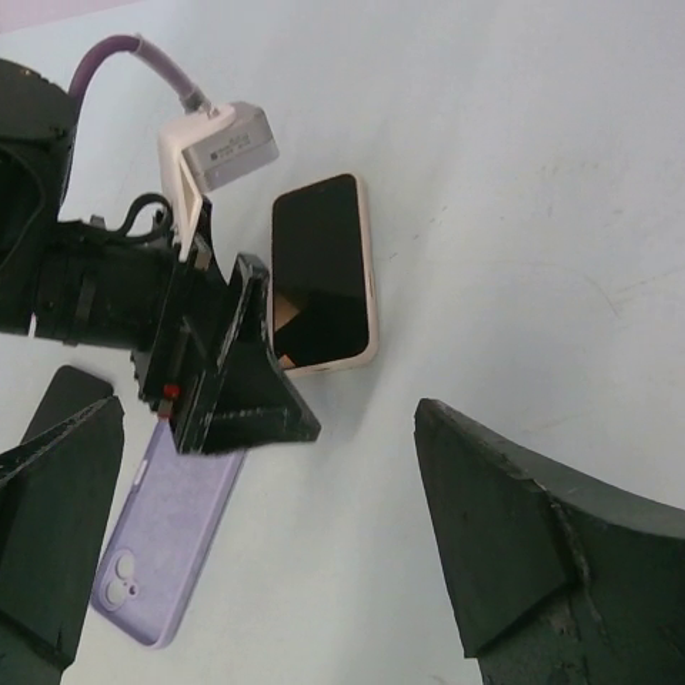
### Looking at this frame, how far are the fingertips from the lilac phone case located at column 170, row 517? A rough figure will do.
approx. 0.27 m

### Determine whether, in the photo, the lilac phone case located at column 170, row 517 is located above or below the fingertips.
below

